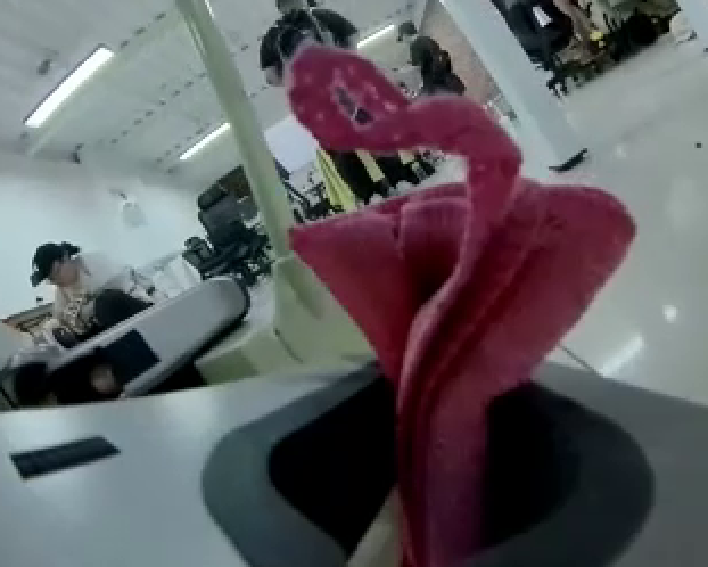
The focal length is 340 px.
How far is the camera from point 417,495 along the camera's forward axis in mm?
87

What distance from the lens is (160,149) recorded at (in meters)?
5.479

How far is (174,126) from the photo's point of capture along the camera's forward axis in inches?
202.30

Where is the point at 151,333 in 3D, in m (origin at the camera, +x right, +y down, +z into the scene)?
(-0.092, 0.026, 0.156)

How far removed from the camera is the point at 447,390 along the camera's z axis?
0.250 feet

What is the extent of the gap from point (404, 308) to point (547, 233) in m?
0.036

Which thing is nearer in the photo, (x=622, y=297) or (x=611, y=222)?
(x=611, y=222)

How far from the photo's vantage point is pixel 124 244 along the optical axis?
14.489 feet

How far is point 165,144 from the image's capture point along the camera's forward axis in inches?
215.77

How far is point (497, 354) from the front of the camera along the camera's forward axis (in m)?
0.072

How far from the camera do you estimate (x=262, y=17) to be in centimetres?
359.1

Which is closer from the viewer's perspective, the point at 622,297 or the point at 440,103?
the point at 440,103

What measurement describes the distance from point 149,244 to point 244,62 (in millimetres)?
3029

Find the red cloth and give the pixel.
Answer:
[458, 274]

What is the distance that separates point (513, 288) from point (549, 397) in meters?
0.029

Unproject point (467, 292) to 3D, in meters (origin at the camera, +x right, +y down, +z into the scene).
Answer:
(0.023, 0.002, 0.070)

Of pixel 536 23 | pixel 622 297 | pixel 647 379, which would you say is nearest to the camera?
pixel 647 379

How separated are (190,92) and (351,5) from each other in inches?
111.03

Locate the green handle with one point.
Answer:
[226,85]
